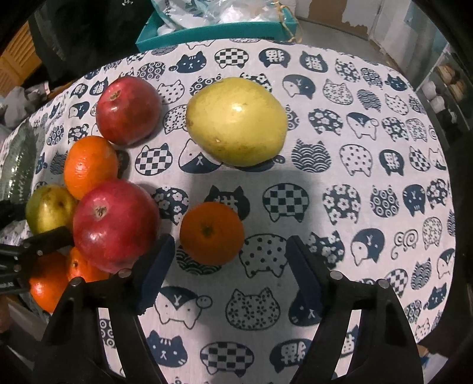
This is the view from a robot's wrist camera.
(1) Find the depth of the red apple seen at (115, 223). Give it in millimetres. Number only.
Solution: 95
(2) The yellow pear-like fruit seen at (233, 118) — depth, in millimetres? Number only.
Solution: 110
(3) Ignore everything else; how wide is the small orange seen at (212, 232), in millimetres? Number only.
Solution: 42
